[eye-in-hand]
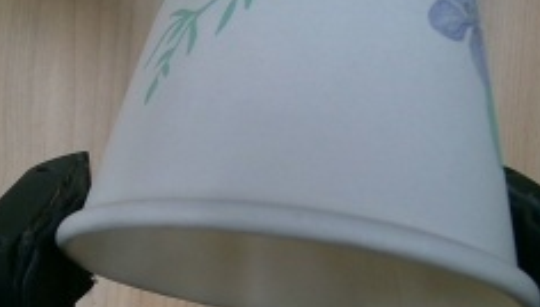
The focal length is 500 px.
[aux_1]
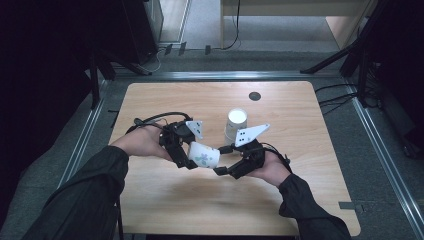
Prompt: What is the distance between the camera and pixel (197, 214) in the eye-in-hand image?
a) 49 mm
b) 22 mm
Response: a

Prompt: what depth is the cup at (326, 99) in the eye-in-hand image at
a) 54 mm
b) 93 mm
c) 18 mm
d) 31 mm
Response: a

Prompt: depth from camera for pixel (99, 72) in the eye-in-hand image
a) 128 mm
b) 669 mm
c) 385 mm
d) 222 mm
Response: d

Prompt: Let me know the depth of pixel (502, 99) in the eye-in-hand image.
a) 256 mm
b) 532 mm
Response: a

